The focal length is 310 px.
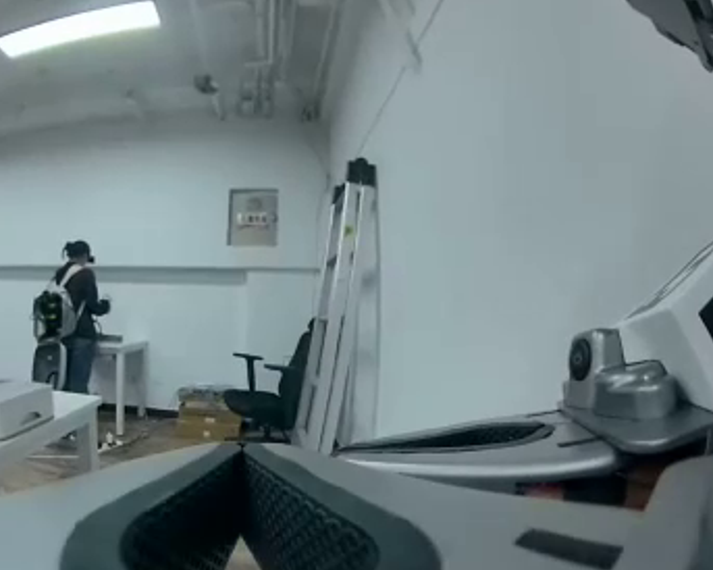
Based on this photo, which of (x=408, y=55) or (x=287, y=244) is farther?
(x=287, y=244)

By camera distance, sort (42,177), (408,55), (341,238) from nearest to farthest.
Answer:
(408,55) → (341,238) → (42,177)

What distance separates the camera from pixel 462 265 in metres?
1.099

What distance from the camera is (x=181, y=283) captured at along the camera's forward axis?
8.475ft

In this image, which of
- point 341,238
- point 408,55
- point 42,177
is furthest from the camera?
point 42,177

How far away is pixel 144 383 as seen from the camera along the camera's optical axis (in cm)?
241.6

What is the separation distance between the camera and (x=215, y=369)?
2.649 m

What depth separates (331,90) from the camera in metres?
2.512

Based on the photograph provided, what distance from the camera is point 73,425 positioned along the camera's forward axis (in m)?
0.577

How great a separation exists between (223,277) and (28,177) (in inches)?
98.56

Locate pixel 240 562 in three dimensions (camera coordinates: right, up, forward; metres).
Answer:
(-0.417, -1.284, 1.090)

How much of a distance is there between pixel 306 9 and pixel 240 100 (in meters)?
1.077

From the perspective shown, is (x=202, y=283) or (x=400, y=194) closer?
(x=400, y=194)

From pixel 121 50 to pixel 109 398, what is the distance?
3.314m

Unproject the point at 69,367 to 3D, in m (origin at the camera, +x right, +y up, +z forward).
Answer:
(-1.971, -0.618, 1.550)

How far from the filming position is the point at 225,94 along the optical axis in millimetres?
2492

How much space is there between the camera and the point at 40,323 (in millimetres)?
1430

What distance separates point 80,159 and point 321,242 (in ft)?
8.650

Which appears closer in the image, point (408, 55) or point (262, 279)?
point (408, 55)

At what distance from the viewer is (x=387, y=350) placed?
1.663 m

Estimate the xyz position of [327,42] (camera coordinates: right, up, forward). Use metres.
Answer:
(-0.086, 1.756, 2.003)

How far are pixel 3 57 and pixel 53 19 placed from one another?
127.5 cm

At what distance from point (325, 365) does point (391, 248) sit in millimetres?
684
